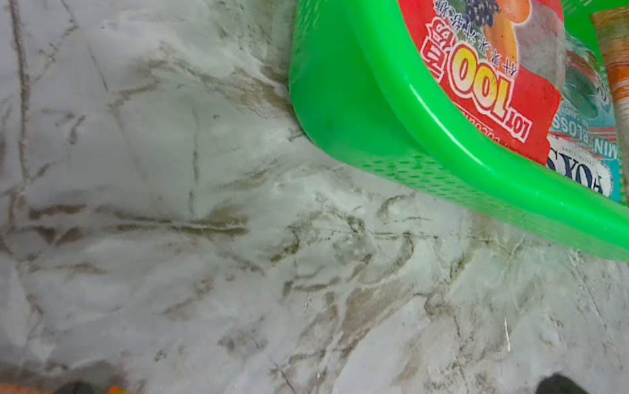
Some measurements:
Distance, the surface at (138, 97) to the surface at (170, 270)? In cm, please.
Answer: 6.2 cm
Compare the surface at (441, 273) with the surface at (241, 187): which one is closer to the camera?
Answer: The surface at (241, 187)
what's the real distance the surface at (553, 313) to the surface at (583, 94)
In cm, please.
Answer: 13.9 cm
